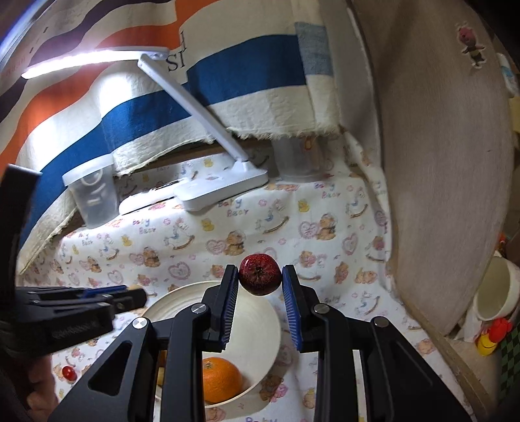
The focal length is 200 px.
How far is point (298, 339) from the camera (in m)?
0.07
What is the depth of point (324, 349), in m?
0.06
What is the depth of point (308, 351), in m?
0.07
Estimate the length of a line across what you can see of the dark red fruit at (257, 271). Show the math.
Physical size: about 2.7 cm
Edges: (249, 255), (268, 293)
Apparent size = sqrt((268 - 249)^2 + (293 - 255)^2) = 42 px
